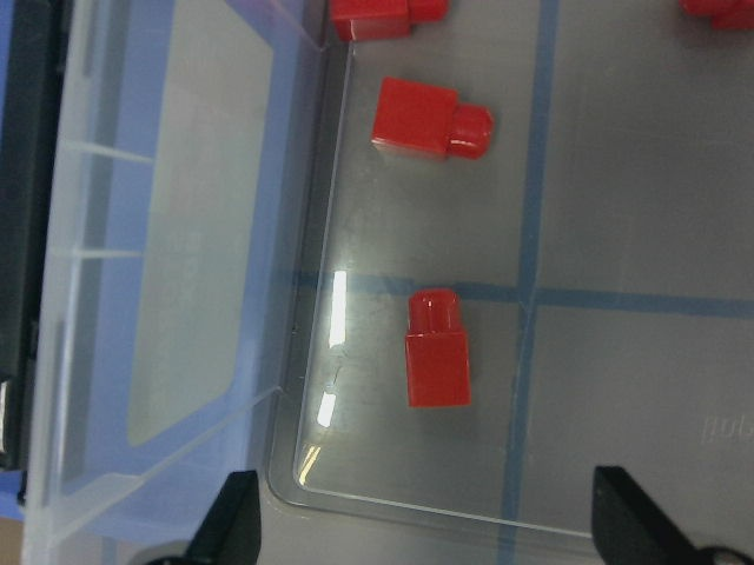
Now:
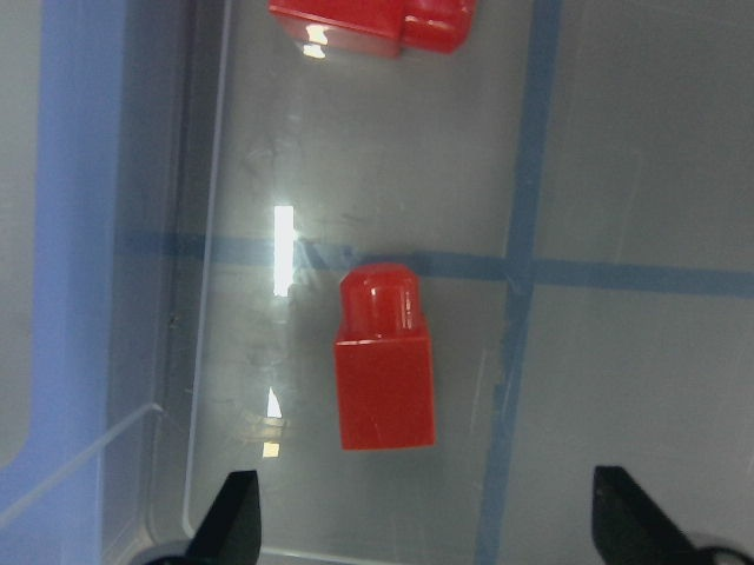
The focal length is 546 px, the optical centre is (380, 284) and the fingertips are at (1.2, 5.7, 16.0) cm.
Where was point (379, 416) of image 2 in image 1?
[433, 383]
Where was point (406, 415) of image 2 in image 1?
[451, 383]
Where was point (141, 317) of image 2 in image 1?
[279, 324]
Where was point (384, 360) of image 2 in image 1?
[436, 347]
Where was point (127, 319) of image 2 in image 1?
[273, 324]
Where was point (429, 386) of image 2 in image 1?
[466, 365]
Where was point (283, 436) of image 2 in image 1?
[365, 406]
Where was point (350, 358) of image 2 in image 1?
[415, 345]
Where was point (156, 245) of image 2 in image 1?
[289, 277]
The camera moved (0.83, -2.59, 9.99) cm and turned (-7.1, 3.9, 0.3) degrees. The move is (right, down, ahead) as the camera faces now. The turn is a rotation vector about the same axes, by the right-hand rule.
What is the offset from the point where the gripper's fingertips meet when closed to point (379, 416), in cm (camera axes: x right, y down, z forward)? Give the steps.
Match in image 1: (433, 383)
Lens distortion: small
With the camera's turn undone = (433, 383) rotated by (7.1, -3.9, -0.3) degrees = (395, 314)
Shift in y = 314 - 416 = -102 px
Pixels from centre = 314 - 284 = 30 px
Depth = (focal length × move down - pixels from centre × move ahead) / shift = (546 × (-2.59) - 30 × 9.99) / (-102) = (-1414.14 - 299.7) / (-102) = -1713.84 / (-102) = 16.8 cm
Right of the camera = (x - centre x) × depth / focal length = (379 - 380) × 16.8 / 546 = 0.0 cm
Down from the camera = (y - centre y) × depth / focal length = (416 - 284) × 16.8 / 546 = 4.1 cm
From the fingertips = (right, down, depth) - fingertips = (0.0, 4.1, 16.8) - (1.2, 5.7, 16.0) = (-1.2, -1.6, 0.8) cm
Would closing now pinch that exact spot? maybe
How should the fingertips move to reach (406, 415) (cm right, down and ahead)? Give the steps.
Match in image 1: (451, 383)
Lens distortion: small
With the camera's turn undone = (451, 383) rotated by (7.1, -3.9, -0.3) degrees = (413, 314)
Shift in y = 314 - 415 = -101 px
Pixels from centre = 314 - 284 = 30 px
Depth = (focal length × move down - pixels from centre × move ahead) / shift = (546 × (-2.59) - 30 × 9.99) / (-101) = (-1414.14 - 299.7) / (-101) = -1713.84 / (-101) = 17.0 cm
Right of the camera = (x - centre x) × depth / focal length = (406 - 380) × 17.0 / 546 = 0.8 cm
Down from the camera = (y - centre y) × depth / focal length = (415 - 284) × 17.0 / 546 = 4.1 cm
From the fingertips = (right, down, depth) - fingertips = (0.8, 4.1, 17.0) - (1.2, 5.7, 16.0) = (-0.4, -1.6, 1.0) cm
Would closing now pinch that exact spot? maybe
